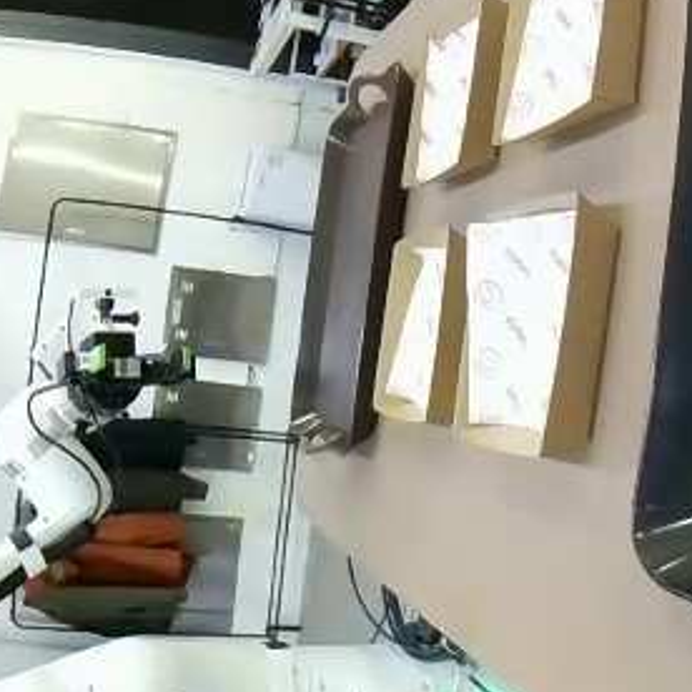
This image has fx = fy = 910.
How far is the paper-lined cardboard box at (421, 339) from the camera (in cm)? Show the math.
Actual size ≈ 15.2 cm
Opposite edges: (412, 419), (434, 232)
Size in pixels = sqrt((434 - 412)^2 + (419 - 232)^2) = 188 px
Distance from the camera = focal length * actual size / size in pixels = 910 * 15.2 / 188 = 73.6 cm
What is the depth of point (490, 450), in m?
0.611
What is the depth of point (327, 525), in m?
0.994
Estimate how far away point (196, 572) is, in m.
4.243
